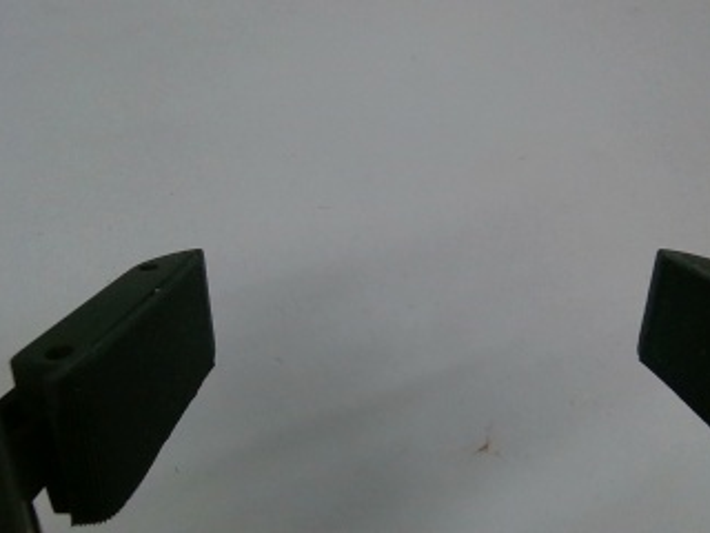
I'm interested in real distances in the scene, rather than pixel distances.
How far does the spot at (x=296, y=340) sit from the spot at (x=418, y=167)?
9.5 cm
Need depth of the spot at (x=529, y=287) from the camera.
19.1 cm
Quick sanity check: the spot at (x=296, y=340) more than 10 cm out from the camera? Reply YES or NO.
YES
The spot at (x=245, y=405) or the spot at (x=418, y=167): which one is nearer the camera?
the spot at (x=245, y=405)
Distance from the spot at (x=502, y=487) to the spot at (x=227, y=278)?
12.0 cm
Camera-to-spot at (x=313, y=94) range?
22.8 cm
